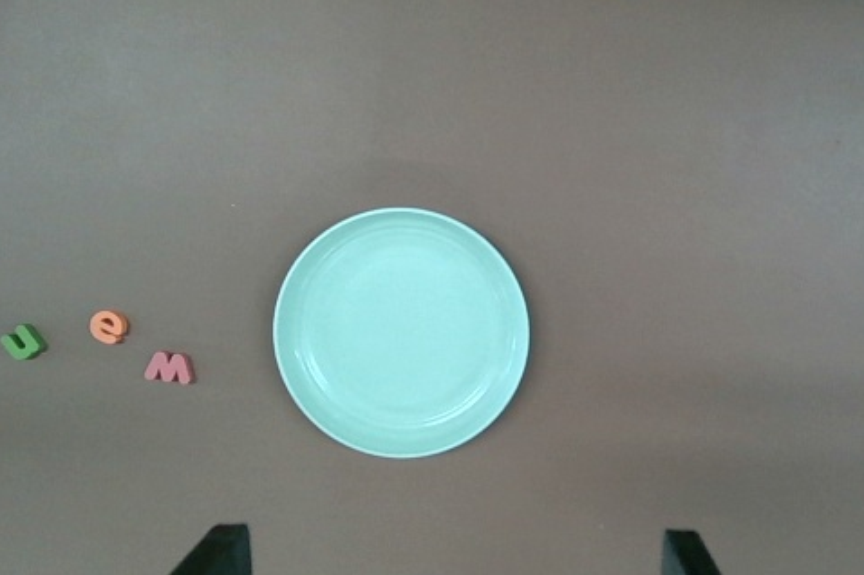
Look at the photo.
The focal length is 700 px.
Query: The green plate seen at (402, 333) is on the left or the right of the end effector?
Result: Left.
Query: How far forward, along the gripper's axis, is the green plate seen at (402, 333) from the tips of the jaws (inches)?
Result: About 15.9 inches.
